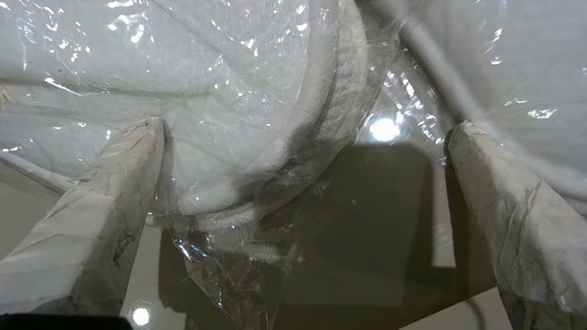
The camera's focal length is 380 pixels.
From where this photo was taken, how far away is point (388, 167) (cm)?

14.2 cm.

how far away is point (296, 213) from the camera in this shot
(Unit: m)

0.144 m, roughly.

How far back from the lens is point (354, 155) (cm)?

It's 14.4 cm away.

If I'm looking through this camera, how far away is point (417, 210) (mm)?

Maybe 140 mm.

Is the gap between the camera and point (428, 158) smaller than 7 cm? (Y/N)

N.

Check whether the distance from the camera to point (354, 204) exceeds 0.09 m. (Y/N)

Y.

